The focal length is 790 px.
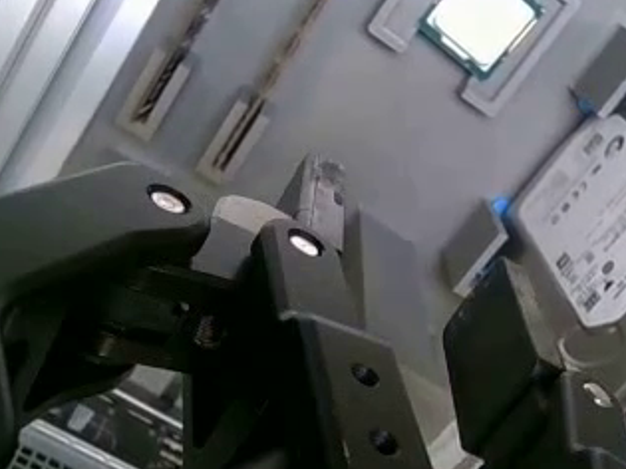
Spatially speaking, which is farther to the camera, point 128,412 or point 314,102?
point 128,412

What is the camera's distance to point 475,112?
335 millimetres

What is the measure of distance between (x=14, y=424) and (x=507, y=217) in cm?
29.9

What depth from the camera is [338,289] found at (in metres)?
0.10

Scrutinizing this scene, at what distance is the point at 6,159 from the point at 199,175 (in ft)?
0.28

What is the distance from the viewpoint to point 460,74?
1.079 feet

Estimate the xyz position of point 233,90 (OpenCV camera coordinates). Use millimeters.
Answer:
(-32, -60, 334)

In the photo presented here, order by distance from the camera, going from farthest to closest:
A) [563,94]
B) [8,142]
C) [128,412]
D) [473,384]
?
[128,412], [8,142], [563,94], [473,384]

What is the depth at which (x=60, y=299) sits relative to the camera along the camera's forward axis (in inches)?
3.50

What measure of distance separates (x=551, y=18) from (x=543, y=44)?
1.0 cm

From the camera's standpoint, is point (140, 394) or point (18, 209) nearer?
point (18, 209)

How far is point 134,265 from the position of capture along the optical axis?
0.325 feet

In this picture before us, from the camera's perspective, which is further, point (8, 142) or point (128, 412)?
point (128, 412)

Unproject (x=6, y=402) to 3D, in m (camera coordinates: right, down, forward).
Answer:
(-0.025, 0.014, 0.066)

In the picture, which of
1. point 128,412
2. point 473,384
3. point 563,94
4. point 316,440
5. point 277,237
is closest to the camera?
point 316,440

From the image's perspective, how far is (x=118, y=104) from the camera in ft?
1.12

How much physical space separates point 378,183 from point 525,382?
0.770 feet

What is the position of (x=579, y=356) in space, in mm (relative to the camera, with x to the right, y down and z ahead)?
(87, 40, 250)

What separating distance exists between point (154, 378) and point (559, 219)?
0.22m

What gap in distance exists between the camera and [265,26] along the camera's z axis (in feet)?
1.06

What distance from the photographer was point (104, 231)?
0.309ft

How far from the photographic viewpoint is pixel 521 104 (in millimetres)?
332

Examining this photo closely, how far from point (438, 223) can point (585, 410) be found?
248 mm
